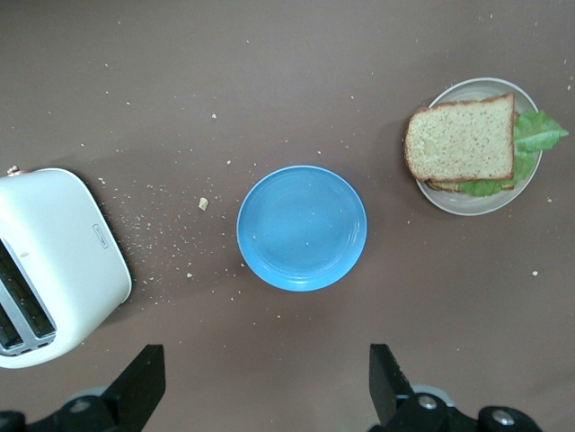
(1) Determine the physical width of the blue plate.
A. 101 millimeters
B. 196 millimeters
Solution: B
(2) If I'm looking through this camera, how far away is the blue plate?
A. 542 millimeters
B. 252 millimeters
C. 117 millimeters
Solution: A
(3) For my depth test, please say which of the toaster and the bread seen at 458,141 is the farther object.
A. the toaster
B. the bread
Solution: B
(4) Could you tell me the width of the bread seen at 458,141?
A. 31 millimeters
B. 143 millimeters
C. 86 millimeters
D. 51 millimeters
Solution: B
